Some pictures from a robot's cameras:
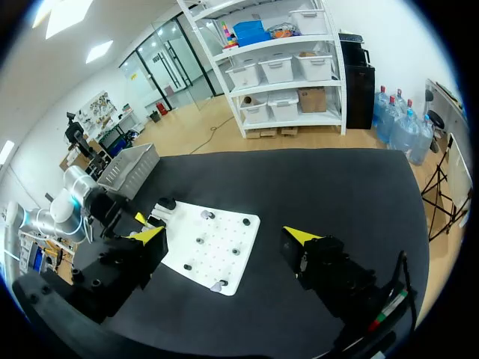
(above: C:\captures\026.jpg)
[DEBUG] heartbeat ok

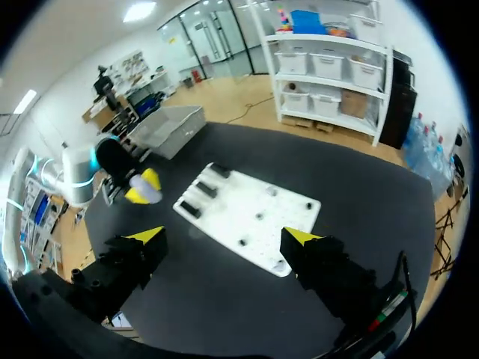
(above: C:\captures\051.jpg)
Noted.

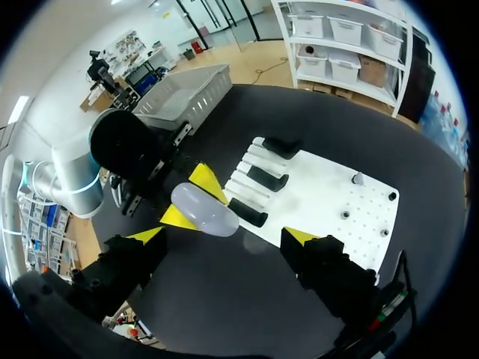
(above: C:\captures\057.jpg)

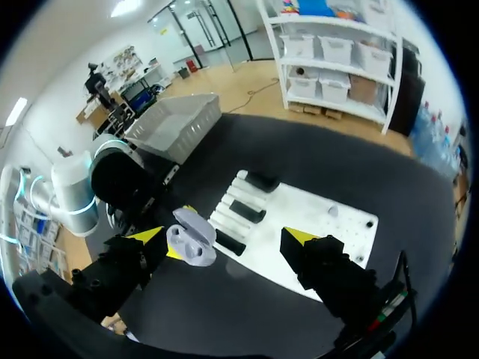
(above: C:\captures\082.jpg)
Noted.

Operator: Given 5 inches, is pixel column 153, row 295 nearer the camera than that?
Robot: nope
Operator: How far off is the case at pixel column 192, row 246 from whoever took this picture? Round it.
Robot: about 5 inches
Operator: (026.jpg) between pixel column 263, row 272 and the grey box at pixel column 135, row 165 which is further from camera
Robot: the grey box at pixel column 135, row 165
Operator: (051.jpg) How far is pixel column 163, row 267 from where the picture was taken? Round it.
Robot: about 11 inches
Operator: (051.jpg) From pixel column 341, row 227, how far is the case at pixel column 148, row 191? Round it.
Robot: about 13 inches
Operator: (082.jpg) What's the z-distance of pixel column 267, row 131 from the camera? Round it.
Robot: about 15 inches
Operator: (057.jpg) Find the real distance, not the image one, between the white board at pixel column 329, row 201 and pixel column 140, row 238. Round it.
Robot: about 9 inches
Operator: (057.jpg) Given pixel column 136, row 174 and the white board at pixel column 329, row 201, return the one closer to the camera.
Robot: pixel column 136, row 174
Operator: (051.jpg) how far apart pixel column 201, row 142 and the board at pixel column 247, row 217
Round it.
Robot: about 13 inches
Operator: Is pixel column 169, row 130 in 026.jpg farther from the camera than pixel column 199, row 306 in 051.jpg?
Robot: yep
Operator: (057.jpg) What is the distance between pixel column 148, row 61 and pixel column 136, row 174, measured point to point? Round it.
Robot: about 169 inches
